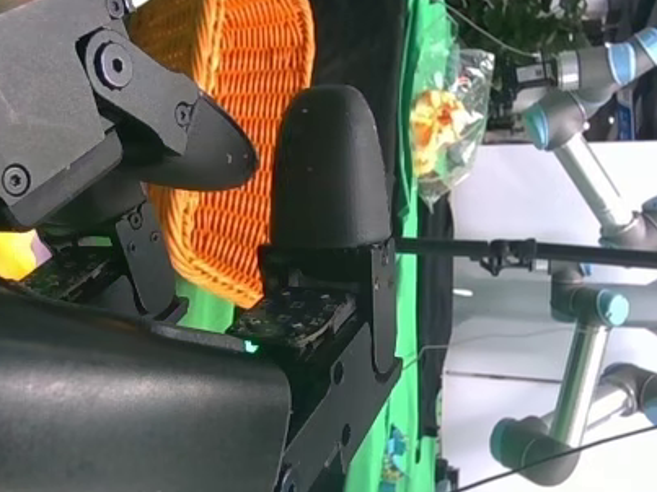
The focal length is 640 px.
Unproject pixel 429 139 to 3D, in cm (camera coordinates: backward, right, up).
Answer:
(-107.0, 16.9, 18.0)

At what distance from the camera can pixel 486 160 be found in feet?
6.356

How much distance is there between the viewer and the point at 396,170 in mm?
1013

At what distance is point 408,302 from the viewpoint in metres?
1.051

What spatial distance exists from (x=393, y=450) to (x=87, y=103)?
94.3cm

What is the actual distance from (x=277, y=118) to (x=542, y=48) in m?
3.895

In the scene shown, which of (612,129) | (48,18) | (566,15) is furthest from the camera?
(612,129)

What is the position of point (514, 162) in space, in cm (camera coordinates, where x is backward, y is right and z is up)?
(-190.9, 55.3, 25.1)

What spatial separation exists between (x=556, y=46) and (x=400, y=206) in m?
3.490

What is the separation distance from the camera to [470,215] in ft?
6.183

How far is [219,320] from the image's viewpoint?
574mm

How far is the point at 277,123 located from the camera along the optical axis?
0.542 m

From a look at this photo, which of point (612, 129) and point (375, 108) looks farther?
point (612, 129)

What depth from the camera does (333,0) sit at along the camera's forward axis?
3.572ft

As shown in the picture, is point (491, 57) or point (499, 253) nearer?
point (499, 253)

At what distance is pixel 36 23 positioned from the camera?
94mm

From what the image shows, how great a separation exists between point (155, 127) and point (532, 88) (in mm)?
1213

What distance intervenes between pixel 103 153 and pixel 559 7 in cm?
442.5

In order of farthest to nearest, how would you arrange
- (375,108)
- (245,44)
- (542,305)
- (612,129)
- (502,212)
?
(612,129), (502,212), (542,305), (375,108), (245,44)

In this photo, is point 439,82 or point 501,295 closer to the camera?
point 439,82

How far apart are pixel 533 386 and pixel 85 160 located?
1.821 meters

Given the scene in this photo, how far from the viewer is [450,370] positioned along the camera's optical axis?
183.6 centimetres

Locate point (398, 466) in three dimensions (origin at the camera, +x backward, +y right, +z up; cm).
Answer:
(-99.2, 10.7, -34.1)
